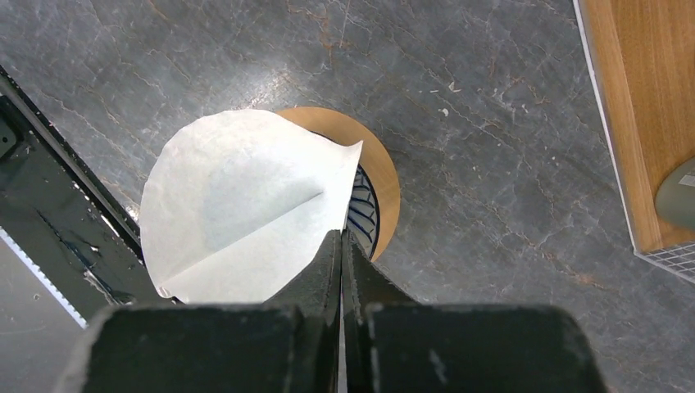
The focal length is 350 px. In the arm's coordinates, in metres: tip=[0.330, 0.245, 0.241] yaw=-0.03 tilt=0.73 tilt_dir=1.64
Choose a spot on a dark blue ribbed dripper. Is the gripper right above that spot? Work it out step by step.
Dark blue ribbed dripper: at (363, 209)
Going straight down, the gripper lands at: (348, 220)
Gap right in the picture ~ 0.009 m
Gap up in the picture ~ 0.006 m
Picture right, in the arm's axes = (cos(yaw), sin(yaw)) = (cos(-0.03), sin(-0.03)) = (1.000, -0.030)
Picture up, in the arm's axes = (-sin(yaw), cos(yaw)) = (0.030, 1.000)
Move = gap right * picture right + gap up * picture up = 0.009 * (1.000, -0.030) + 0.006 * (0.030, 1.000) = (0.009, 0.006) m
Goal = tip + move = (0.330, 0.245) + (0.009, 0.006) = (0.339, 0.251) m
Distance to move = sqrt(0.009**2 + 0.006**2) = 0.011 m
Lined up (within 0.02 m)? 0.011 < 0.02, so yes
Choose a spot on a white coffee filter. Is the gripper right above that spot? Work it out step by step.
White coffee filter: at (238, 197)
Going straight down, the gripper lands at: (348, 220)
Gap right in the picture ~ -0.046 m
Gap up in the picture ~ 0.017 m
Picture right, in the arm's axes = (cos(yaw), sin(yaw)) = (cos(-0.03), sin(-0.03)) = (1.000, -0.030)
Picture up, in the arm's axes = (-sin(yaw), cos(yaw)) = (0.030, 1.000)
Move = gap right * picture right + gap up * picture up = -0.046 * (1.000, -0.030) + 0.017 * (0.030, 1.000) = (-0.045, 0.018) m
Goal = tip + move = (0.330, 0.245) + (-0.045, 0.018) = (0.285, 0.263) m
Distance to move = sqrt((-0.045)**2 + 0.018**2) = 0.048 m
Lined up (within 0.02 m)? 0.048 >= 0.02, so no
